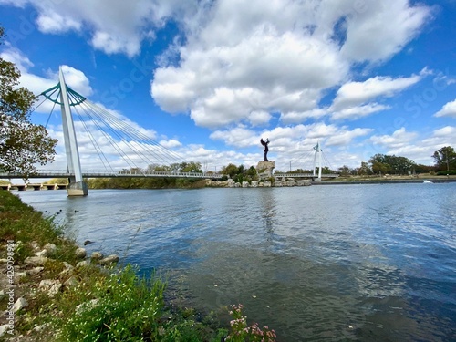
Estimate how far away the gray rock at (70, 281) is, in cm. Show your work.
Edge pixels: (64, 282), (78, 282)
True size ~ 32.9 cm
Size in the image = 78 - 64 = 14 px
Focal length ~ 220 px
Depth = focal length * true size / size in the image = 220 * 32.9 / 14 = 517.0 cm
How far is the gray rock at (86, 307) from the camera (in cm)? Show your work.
Edge pixels: (75, 310), (99, 300)
True size ~ 42.4 cm
Size in the image = sqrt((99 - 75)**2 + (310 - 300)**2) = 26 px
Depth = focal length * true size / size in the image = 220 * 42.4 / 26 = 358.8 cm
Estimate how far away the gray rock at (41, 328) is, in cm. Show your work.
Edge pixels: (32, 329), (49, 325)
True size ~ 28.0 cm
Size in the image = sqrt((49 - 32)**2 + (329 - 325)**2) = 17 px
Depth = focal length * true size / size in the image = 220 * 28.0 / 17 = 362.4 cm
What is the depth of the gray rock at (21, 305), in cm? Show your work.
Edge pixels: (13, 309), (27, 301)
True size ~ 30.0 cm
Size in the image = sqrt((27 - 13)**2 + (309 - 301)**2) = 16 px
Depth = focal length * true size / size in the image = 220 * 30.0 / 16 = 412.5 cm
